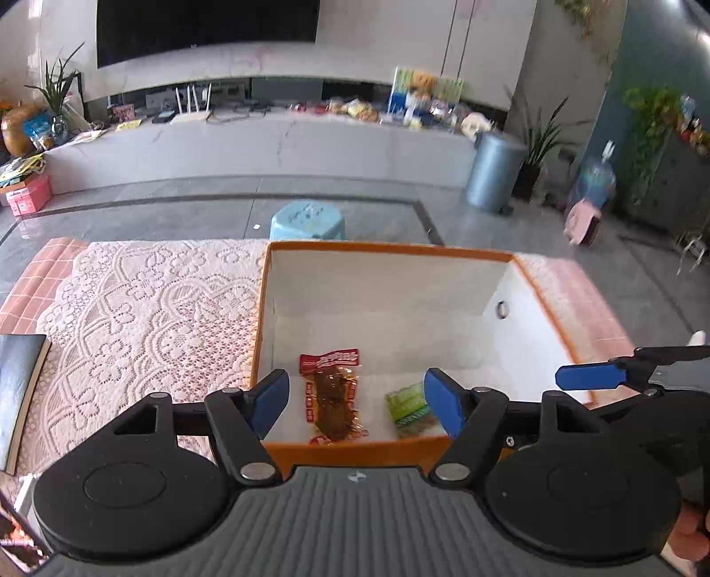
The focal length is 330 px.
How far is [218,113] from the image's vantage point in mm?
1366

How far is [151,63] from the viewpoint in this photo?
1.155m

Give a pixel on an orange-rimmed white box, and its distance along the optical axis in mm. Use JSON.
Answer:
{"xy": [391, 250], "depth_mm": 352}

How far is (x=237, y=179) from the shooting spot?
1.502 meters

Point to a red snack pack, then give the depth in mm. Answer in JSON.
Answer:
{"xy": [332, 400], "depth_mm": 325}

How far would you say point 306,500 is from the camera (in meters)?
0.055

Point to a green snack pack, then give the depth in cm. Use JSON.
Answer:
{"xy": [411, 404], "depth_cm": 30.3}

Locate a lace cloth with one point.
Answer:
(133, 311)

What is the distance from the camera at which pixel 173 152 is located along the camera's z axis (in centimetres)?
135.3

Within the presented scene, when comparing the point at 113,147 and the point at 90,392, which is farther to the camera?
the point at 113,147

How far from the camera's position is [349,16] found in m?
1.185

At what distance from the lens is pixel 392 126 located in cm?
145.8

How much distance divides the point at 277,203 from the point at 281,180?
0.219 meters

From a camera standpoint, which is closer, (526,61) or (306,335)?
(306,335)

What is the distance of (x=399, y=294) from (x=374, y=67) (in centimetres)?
156.4

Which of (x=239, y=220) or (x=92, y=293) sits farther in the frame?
(x=239, y=220)

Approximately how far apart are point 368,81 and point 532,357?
1665 millimetres

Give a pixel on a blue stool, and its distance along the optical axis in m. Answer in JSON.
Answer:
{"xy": [306, 220], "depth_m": 1.039}

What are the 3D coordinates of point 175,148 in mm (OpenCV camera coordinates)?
(-892, -731, 1340)

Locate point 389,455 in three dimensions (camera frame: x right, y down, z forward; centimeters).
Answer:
(2.2, 10.6, 20.3)

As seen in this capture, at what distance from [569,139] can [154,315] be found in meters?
2.464

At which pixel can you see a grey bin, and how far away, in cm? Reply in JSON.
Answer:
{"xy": [495, 178], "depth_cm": 146.6}

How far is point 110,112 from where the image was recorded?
4.215 feet
